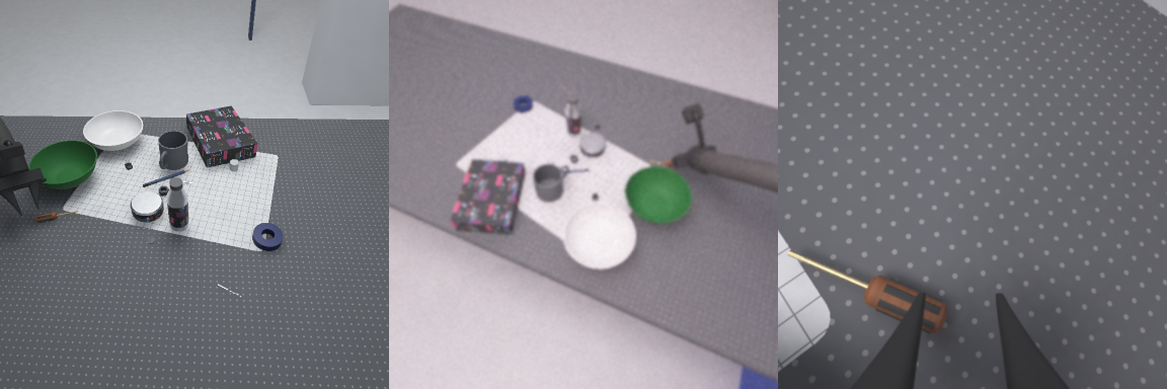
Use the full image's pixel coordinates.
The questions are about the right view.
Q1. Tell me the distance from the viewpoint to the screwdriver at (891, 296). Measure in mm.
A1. about 179 mm

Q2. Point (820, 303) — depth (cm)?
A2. about 18.8 cm

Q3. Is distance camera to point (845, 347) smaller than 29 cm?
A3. yes

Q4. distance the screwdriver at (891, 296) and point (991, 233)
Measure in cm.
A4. about 8.4 cm

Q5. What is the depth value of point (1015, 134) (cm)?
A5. about 26.0 cm

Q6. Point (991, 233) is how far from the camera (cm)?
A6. about 22.6 cm

